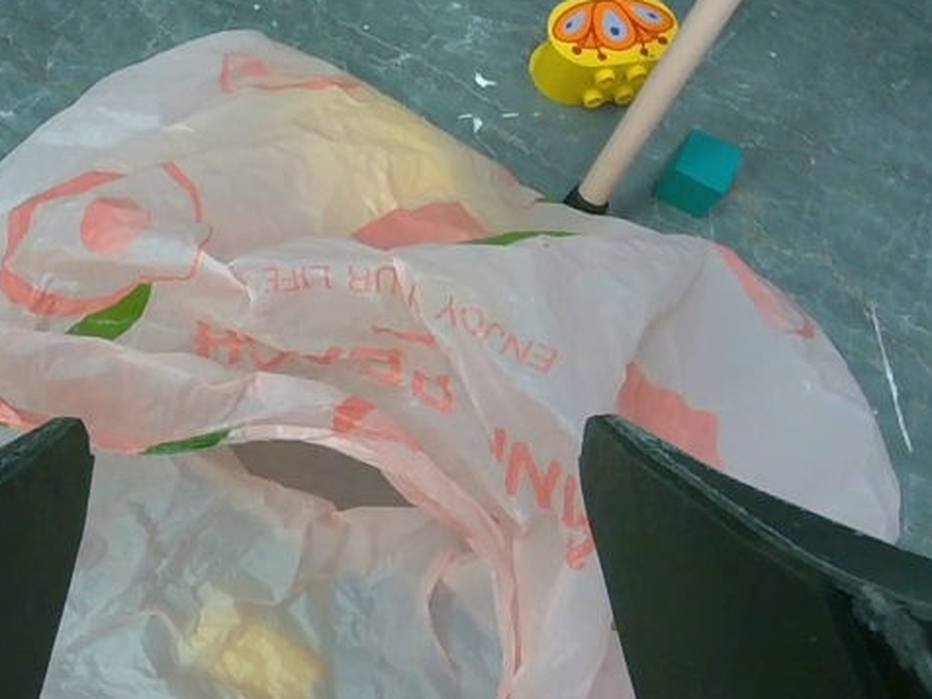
Input: How far past the fingertips, in the pointing direction, is the bag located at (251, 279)?
Output: 0.084 m
Input: For the next grasp on the bag, shift left or shift right?
Output: left
